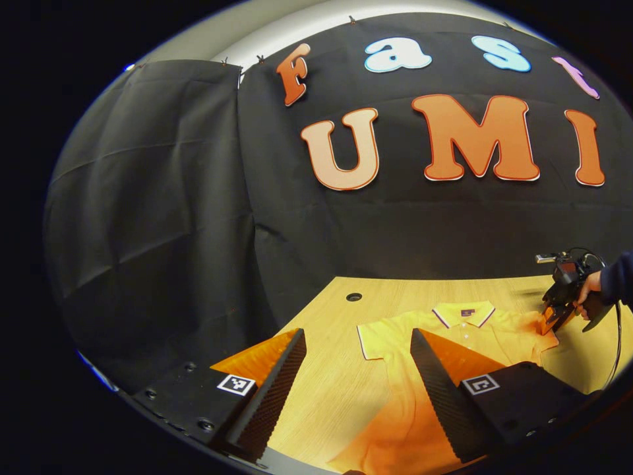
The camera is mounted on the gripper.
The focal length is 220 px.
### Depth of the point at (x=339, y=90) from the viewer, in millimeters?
604 mm, roughly.

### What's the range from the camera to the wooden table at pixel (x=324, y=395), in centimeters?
I'd say 30.6 cm.

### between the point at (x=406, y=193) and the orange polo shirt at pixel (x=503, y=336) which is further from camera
It would be the point at (x=406, y=193).

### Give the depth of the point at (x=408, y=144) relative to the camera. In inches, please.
Roughly 21.7 in.

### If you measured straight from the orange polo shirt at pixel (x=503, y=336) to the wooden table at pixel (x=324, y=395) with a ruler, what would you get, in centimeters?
Around 43.0 cm.

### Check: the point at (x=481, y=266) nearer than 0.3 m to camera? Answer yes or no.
No.

